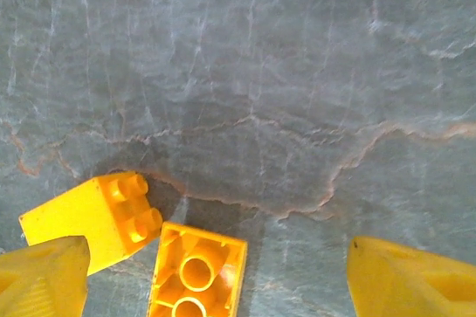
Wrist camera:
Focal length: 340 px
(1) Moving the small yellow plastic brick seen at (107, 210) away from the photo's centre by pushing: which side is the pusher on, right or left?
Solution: right
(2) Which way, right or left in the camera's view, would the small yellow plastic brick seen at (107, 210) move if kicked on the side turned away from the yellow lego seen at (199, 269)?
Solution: right
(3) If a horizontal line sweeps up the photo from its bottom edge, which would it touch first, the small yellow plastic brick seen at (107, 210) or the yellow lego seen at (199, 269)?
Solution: the yellow lego
